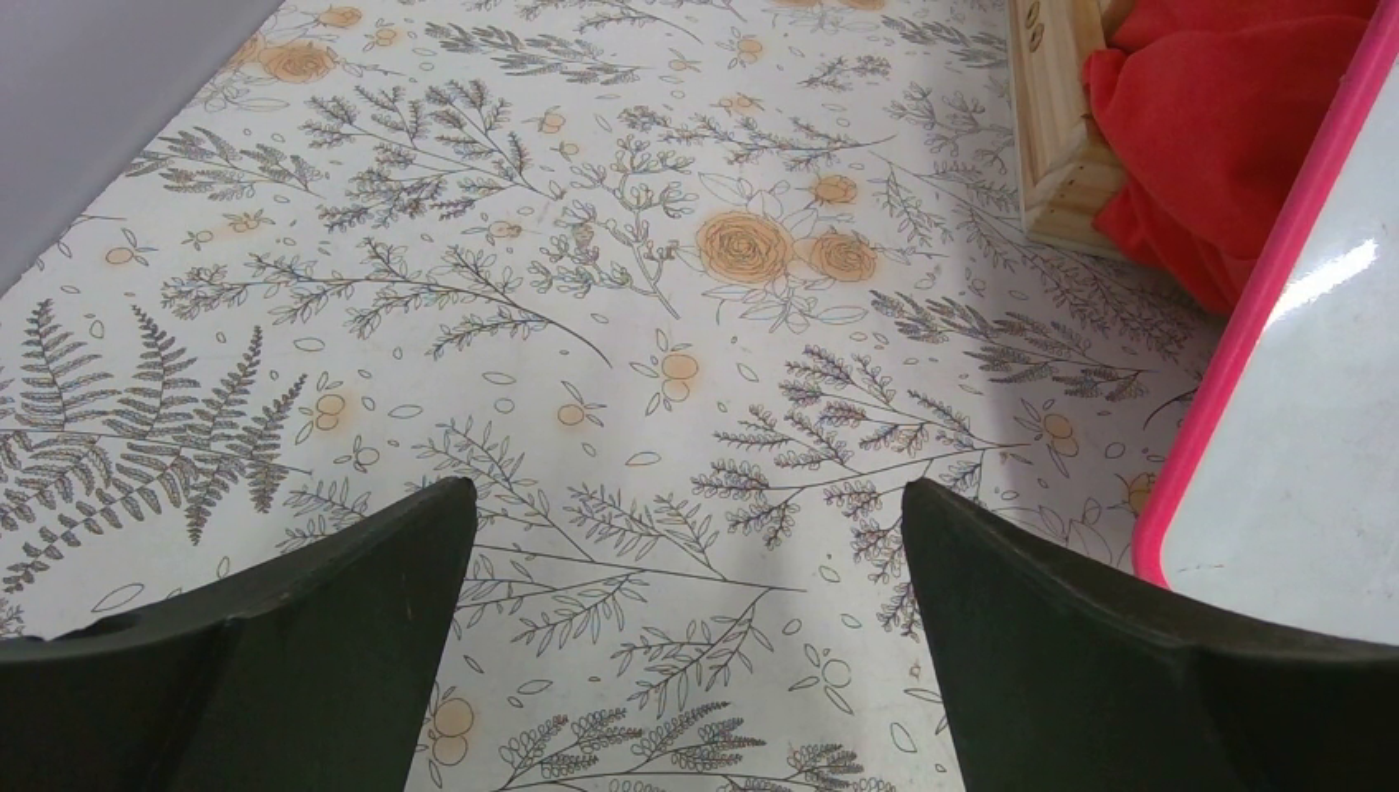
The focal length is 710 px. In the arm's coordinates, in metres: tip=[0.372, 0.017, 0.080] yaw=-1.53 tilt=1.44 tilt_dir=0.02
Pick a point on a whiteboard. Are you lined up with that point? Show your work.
Whiteboard: at (1320, 429)
Going straight down, the gripper lands at: (664, 600)
Offset right in the image ≈ 0.156 m
Offset up in the image ≈ 0.024 m
Image right, in the arm's axes = (cos(yaw), sin(yaw)) = (cos(-1.53), sin(-1.53)) = (0.041, -0.999)
Image up, in the arm's axes = (-sin(yaw), cos(yaw)) = (0.999, 0.041)
Move = offset right * image right + offset up * image up = 0.156 * (0.041, -0.999) + 0.024 * (0.999, 0.041) = (0.030, -0.155) m
Goal = tip + move = (0.372, 0.017) + (0.030, -0.155) = (0.402, -0.138) m
Distance to move = sqrt(0.030^2 + (-0.155)^2) = 0.158 m
Lined up (within 0.02 m)? 0.158 >= 0.02, so no
